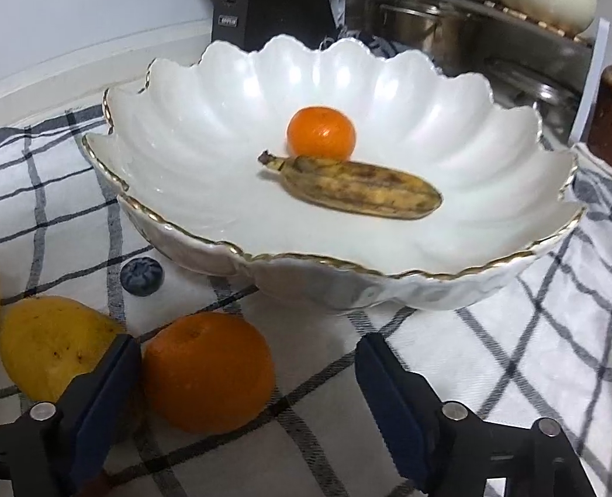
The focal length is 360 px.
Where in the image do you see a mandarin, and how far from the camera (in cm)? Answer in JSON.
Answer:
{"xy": [321, 132], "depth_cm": 22.1}

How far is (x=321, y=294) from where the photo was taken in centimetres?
11.3

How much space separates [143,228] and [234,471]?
0.317ft

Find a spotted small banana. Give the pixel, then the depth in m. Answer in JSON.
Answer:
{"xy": [359, 188], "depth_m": 0.193}

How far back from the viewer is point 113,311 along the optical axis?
0.158 m

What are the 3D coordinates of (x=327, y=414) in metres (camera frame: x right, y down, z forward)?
(0.010, 0.066, 0.134)

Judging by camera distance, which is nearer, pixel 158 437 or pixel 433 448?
pixel 433 448

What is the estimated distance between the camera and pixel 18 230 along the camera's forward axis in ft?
0.630

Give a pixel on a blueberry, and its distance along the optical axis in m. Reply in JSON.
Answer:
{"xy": [141, 275], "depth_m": 0.162}

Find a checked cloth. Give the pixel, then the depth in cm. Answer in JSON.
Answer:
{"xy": [535, 366], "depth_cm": 15.1}

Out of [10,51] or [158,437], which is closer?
[158,437]

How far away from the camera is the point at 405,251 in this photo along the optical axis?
0.629ft

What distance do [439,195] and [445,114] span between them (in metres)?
0.113

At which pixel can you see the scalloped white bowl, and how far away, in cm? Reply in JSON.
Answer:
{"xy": [184, 121], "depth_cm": 24.1}

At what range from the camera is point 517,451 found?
0.063 meters

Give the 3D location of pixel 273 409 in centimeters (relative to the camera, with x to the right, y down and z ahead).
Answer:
(-1.1, 6.4, 13.4)

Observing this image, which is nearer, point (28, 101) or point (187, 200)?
point (187, 200)

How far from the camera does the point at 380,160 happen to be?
264mm

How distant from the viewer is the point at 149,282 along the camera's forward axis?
164 mm

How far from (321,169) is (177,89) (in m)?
0.133

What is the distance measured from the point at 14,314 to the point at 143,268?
0.069 meters

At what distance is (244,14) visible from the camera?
35.0 cm
